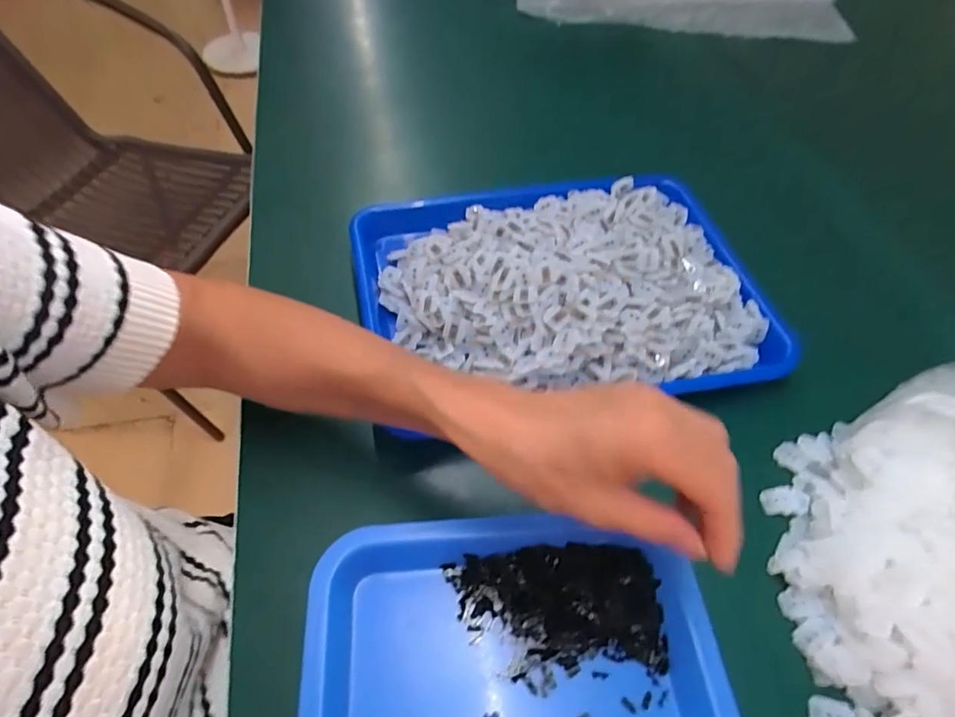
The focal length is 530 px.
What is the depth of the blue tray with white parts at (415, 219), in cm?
44.5
